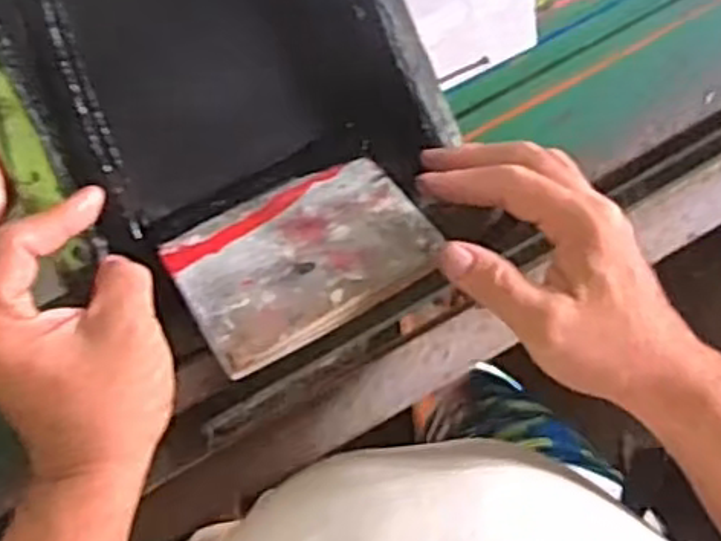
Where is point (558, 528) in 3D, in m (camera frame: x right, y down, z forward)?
(0.083, 0.108, 0.393)

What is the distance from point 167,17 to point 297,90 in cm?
8.2

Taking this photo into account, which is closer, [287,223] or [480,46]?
[287,223]

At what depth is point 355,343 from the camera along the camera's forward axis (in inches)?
22.93

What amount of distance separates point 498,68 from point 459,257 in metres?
0.179

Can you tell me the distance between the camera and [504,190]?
0.453 meters

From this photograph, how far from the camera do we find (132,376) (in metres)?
0.440

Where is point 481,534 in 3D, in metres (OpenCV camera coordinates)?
(0.050, 0.108, 0.383)

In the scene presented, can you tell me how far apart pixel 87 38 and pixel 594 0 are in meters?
0.308

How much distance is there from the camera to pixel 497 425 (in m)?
0.791

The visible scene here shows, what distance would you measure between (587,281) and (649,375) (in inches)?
2.06

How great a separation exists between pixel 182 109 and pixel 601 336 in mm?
260

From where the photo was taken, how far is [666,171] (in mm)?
597

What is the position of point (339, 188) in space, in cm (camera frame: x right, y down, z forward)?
(-1.1, -4.4, 51.2)

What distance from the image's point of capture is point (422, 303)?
58.0cm

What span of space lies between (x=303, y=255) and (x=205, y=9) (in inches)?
6.05

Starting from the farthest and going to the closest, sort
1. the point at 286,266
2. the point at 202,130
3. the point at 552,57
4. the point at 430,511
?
the point at 552,57 → the point at 202,130 → the point at 286,266 → the point at 430,511

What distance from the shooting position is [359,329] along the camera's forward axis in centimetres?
58.5

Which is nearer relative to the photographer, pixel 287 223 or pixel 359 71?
pixel 287 223

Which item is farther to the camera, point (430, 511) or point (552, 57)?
point (552, 57)

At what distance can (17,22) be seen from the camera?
19.49 inches

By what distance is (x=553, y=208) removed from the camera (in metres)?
0.444

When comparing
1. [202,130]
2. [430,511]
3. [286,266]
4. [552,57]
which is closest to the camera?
[430,511]
